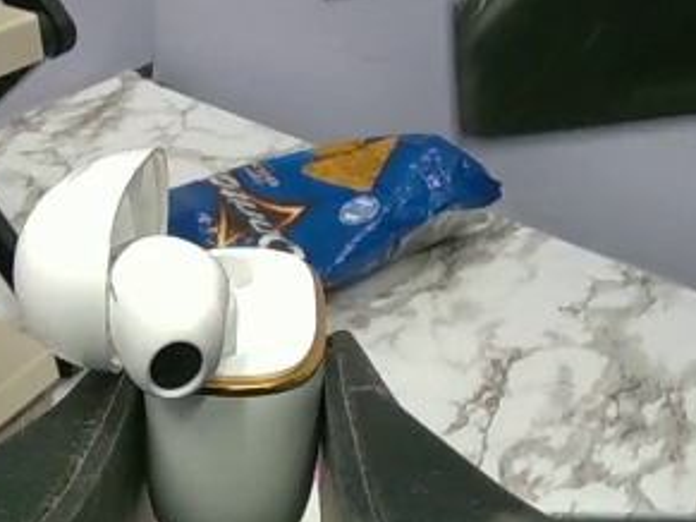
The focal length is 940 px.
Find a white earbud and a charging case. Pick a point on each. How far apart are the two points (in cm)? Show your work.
White earbud: at (171, 295), depth: about 10.0 cm
Charging case: at (230, 446), depth: about 10.7 cm
Difference in the image plane: about 1.9 cm
Depth difference = 10.7 - 10.0 = 0.7 cm
Total distance = sqrt(difference in the image plane^2 + depth difference^2) = sqrt(1.9^2 + 0.7^2) = 2.0 cm
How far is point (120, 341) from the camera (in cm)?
10.4
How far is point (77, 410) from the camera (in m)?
0.109
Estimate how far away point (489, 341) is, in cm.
63.1
